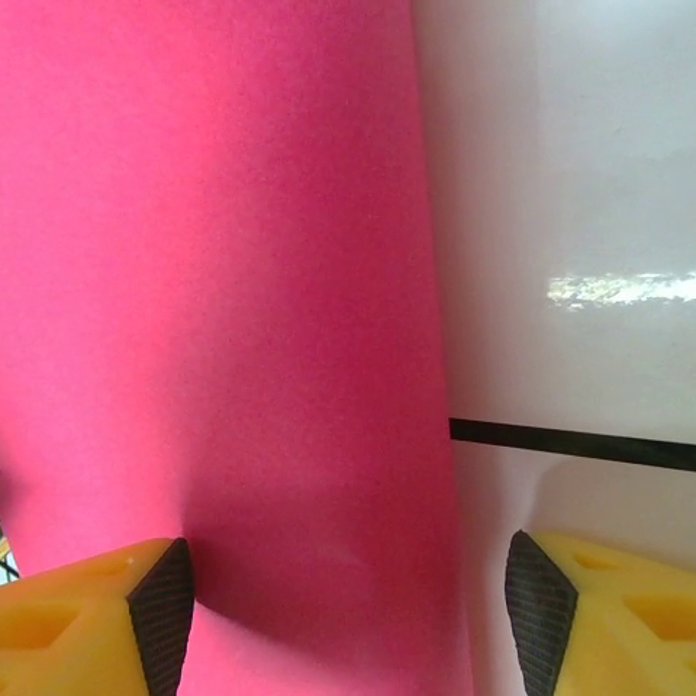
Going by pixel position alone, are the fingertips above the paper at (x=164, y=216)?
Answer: no
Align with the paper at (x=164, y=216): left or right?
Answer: left
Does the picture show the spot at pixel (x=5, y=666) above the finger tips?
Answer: no
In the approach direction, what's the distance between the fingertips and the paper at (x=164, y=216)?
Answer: 2.5 centimetres
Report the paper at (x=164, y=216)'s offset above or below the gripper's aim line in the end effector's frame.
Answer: up 5.1 centimetres
